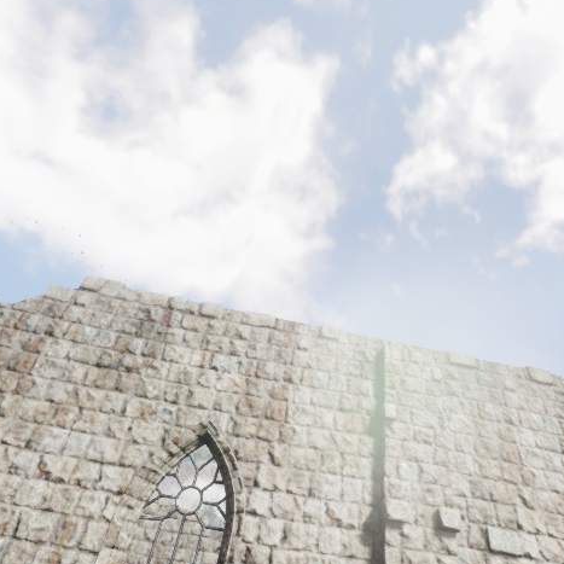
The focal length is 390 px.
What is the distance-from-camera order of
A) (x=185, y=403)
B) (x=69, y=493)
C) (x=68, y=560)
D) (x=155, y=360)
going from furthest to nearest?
1. (x=155, y=360)
2. (x=185, y=403)
3. (x=69, y=493)
4. (x=68, y=560)

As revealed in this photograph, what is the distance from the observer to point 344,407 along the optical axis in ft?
26.0

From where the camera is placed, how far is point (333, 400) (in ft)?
26.3

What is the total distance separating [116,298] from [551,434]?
10.2 meters

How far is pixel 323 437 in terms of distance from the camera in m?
7.50

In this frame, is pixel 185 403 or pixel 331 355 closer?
pixel 185 403

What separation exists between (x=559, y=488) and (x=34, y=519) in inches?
377

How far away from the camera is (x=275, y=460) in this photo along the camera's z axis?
23.6 feet

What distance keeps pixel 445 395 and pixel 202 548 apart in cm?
1142

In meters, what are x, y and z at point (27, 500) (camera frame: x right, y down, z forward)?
(-4.06, 3.57, 6.61)

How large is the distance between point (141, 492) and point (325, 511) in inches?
127

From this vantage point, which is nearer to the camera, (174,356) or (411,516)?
(411,516)

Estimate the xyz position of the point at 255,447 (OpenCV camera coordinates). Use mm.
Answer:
(-466, 3174, 7318)

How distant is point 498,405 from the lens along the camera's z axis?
324 inches

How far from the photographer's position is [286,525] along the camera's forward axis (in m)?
6.54

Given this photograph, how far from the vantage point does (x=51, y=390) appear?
305 inches

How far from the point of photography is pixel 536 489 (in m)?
7.13

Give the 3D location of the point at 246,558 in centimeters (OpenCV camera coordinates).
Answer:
(-54, 452, 623)

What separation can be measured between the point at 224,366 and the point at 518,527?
21.3 ft

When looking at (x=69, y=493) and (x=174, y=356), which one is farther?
(x=174, y=356)

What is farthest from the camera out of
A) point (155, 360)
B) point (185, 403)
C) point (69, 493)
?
point (155, 360)

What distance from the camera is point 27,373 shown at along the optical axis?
7910 millimetres

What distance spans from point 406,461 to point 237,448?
10.5 ft
